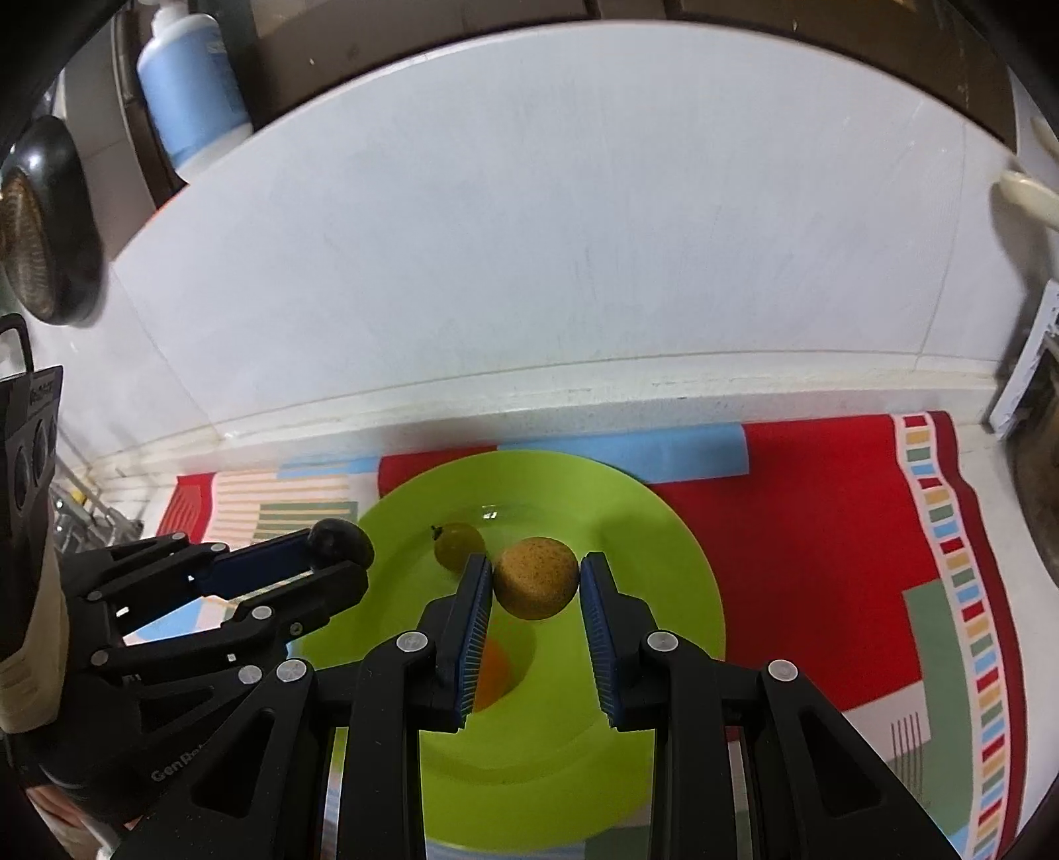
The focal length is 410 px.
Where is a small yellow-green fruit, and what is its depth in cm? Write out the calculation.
Pixel: (457, 543)
Opposite edges: (433, 553), (484, 541)
Span in pixels = √((484 - 433)² + (553 - 541)²) = 52 px
Actual span ≈ 2.7 cm
Distance = focal length · actual span / span in pixels = 410 · 2.7 / 52 = 21.3 cm
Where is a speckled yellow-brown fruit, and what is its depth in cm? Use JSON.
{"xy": [536, 577], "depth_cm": 10.6}
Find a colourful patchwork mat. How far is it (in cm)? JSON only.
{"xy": [860, 522], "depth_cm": 18.2}
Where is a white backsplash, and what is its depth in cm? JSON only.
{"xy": [563, 231], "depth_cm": 17.1}
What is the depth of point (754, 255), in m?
0.167
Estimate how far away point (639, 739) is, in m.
0.135
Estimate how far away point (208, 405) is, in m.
0.266
